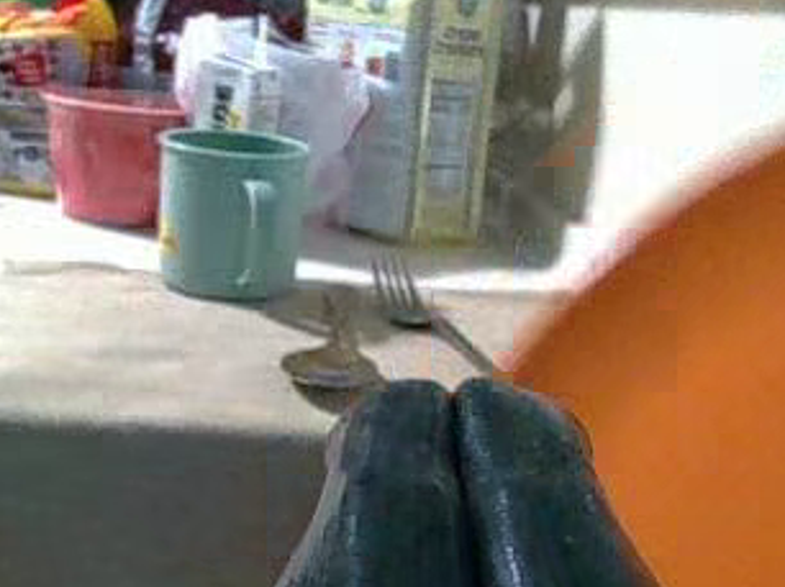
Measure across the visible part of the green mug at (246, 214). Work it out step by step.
Actual span ≈ 7.7 cm
Edge pixels: (160, 214), (301, 214)
Span in pixels = 301 - 160 = 141 px
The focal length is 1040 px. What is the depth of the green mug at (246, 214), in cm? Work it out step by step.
Depth = focal length * actual span / span in pixels = 1040 * 7.7 / 141 = 56.8 cm
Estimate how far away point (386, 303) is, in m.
0.584
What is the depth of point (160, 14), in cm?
80.0
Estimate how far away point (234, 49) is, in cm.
68.3
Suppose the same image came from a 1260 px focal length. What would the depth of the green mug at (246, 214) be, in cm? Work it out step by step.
Depth = focal length * actual span / span in pixels = 1260 * 7.7 / 141 = 68.8 cm
